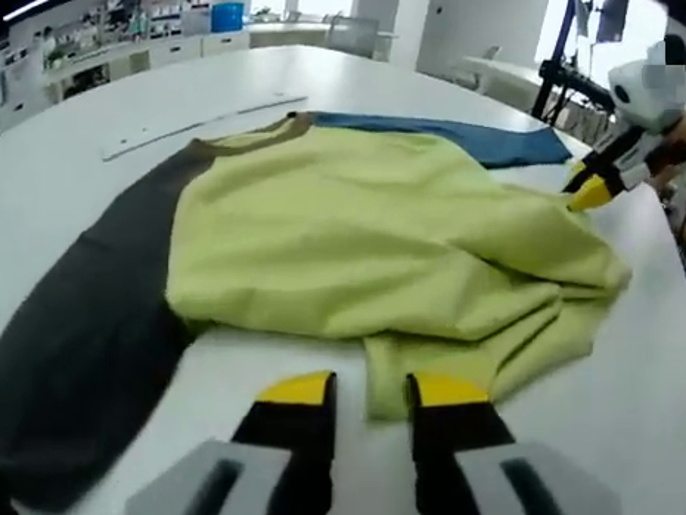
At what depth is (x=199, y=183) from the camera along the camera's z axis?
21.1 cm

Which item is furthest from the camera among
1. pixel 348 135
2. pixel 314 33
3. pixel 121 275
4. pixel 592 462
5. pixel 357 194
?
pixel 314 33

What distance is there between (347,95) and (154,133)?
11.48 inches

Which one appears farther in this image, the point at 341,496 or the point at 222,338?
the point at 222,338

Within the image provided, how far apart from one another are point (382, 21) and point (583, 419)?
4240mm

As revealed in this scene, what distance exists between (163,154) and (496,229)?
12.08 inches

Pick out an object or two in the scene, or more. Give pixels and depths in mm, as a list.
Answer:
- garment (373, 229): 168 mm

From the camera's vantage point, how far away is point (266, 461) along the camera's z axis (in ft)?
0.210

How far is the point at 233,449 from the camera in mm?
67

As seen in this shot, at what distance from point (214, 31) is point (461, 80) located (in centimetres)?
226.6

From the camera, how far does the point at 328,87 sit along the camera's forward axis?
0.467 m

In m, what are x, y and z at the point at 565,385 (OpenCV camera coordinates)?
(0.116, 0.070, 0.125)

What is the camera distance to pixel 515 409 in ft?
0.387

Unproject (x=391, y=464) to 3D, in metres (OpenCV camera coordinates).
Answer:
(0.017, 0.081, 0.101)

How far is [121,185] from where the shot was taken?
0.750ft

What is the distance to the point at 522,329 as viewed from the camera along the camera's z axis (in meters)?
0.143

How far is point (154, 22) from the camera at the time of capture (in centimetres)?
320.7

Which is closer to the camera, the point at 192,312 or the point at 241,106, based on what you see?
the point at 192,312
